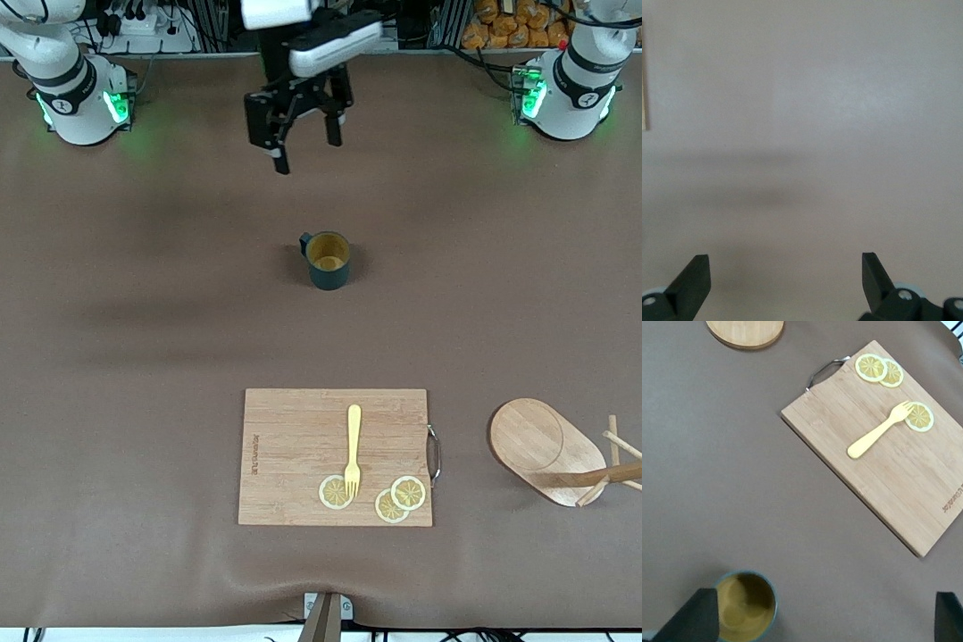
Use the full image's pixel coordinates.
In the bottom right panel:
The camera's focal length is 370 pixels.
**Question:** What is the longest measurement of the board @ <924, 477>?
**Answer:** Roughly 34.9 cm.

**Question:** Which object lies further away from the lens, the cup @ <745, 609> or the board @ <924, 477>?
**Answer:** The board is farther.

